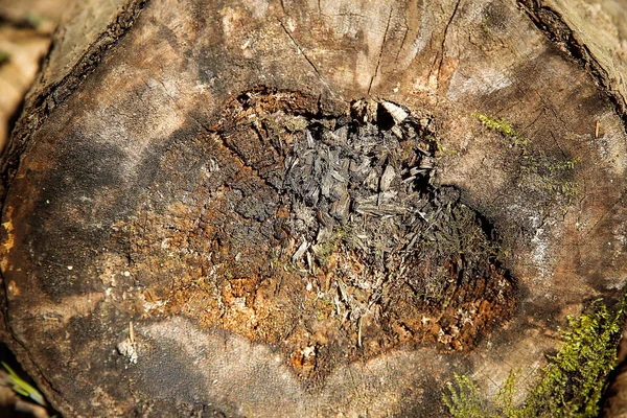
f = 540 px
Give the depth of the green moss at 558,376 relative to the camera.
Approx. 28.9cm

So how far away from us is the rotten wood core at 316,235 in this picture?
Approx. 31.5cm

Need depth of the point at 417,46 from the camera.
Approx. 26.8cm

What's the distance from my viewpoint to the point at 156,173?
Approx. 27.1cm

